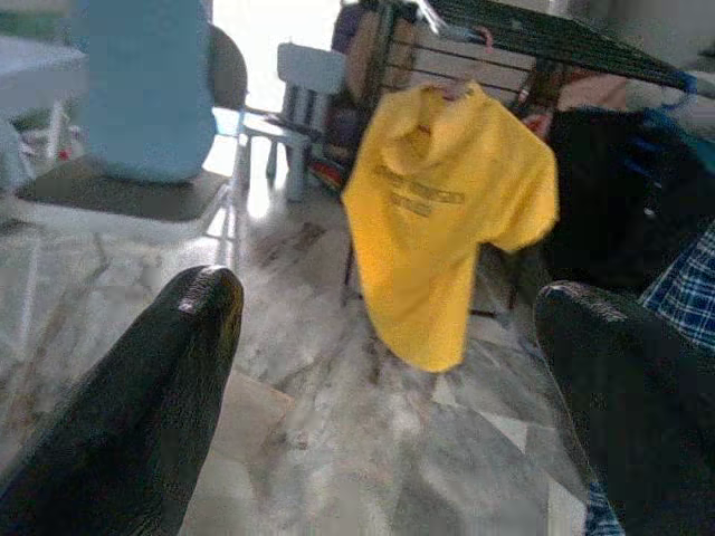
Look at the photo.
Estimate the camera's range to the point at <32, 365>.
It's 96.9 cm away.
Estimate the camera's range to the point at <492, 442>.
It's 104.6 cm away.
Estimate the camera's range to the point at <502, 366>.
It's 127.8 cm away.
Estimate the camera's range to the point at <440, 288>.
It's 92.2 cm away.
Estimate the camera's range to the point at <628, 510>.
It's 7.3 cm away.
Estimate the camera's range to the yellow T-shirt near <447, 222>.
It's 86.6 cm away.
